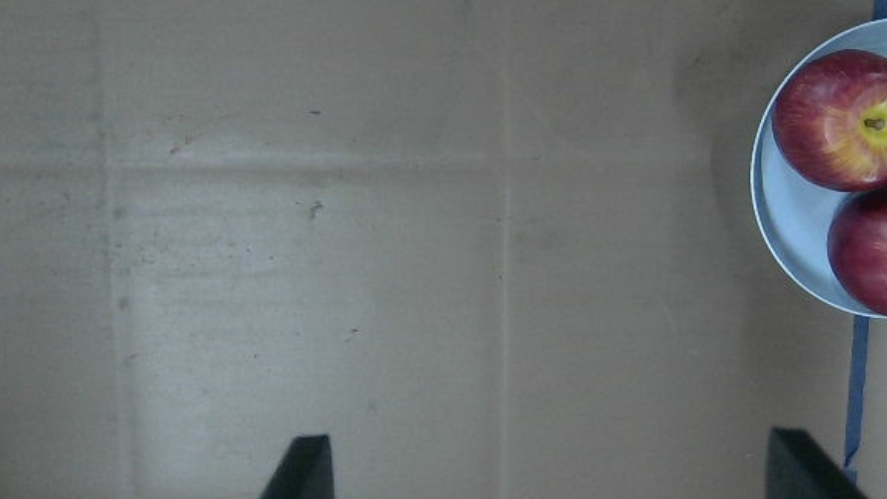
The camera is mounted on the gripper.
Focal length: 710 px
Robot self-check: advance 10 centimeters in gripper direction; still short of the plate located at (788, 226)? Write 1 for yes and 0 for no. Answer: 1
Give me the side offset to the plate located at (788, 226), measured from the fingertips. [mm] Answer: Right 170 millimeters
